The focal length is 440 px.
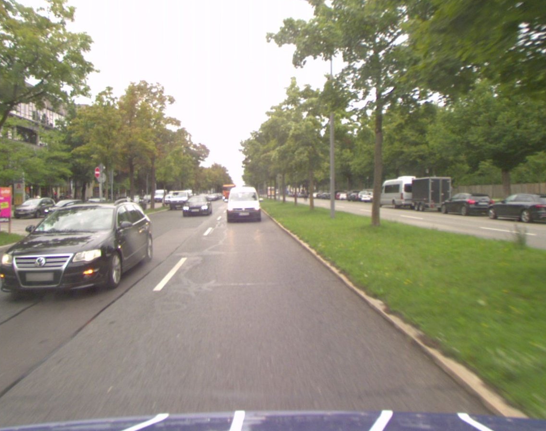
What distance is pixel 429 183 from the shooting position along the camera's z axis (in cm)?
3309

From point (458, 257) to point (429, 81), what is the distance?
152 inches

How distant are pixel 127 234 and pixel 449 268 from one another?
19.1 ft

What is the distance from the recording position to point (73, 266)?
21.2 ft

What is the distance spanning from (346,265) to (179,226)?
46.2ft

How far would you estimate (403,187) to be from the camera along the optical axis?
1477 inches

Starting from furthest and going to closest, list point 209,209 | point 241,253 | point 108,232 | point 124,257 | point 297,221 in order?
1. point 209,209
2. point 297,221
3. point 241,253
4. point 108,232
5. point 124,257

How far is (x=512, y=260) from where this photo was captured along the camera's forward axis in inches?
349

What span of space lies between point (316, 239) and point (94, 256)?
6.69 meters

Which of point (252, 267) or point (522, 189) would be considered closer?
point (252, 267)

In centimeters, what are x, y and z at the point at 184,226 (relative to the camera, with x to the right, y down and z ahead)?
(-443, 54, 2090)

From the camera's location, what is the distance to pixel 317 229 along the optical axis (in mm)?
14997

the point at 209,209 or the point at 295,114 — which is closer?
the point at 295,114

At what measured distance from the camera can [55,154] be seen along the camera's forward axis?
51303mm

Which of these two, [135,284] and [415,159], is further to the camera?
[415,159]

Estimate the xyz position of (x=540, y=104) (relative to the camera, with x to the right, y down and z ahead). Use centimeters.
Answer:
(414, -176, 713)

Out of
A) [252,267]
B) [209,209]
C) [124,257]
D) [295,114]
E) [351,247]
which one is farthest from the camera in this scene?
[209,209]

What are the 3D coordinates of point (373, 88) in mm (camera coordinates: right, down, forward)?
(2991, -3901, 13420)

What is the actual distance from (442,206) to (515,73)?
80.3ft

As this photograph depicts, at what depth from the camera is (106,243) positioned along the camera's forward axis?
7245 mm

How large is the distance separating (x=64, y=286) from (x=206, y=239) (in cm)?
909

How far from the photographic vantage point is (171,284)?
318 inches

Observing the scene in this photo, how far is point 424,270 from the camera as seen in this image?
26.2ft
